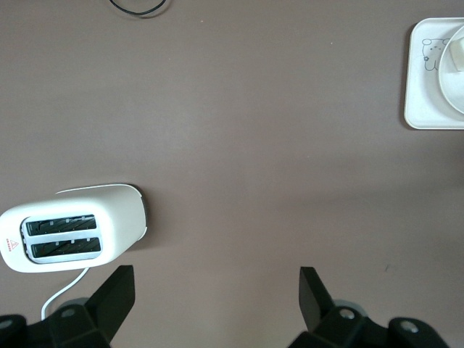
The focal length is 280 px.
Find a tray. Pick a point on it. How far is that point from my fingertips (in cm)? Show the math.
Where the fingertips would meet: pixel (216, 283), depth ≈ 16.4 cm
Tray: pixel (428, 95), depth ≈ 58.6 cm
Ahead = object depth - fingertip depth = 58.6 - 16.4 = 42.2 cm
Right of the fingertips ≈ 41.8 cm
Down from the fingertips ≈ -23.4 cm
Total distance = √(ahead² + right² + down²) = √(42.2² + 41.8² + (-23.4)²) = 63.8 cm
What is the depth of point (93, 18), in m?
0.593
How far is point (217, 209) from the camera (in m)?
0.633
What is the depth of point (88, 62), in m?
0.604
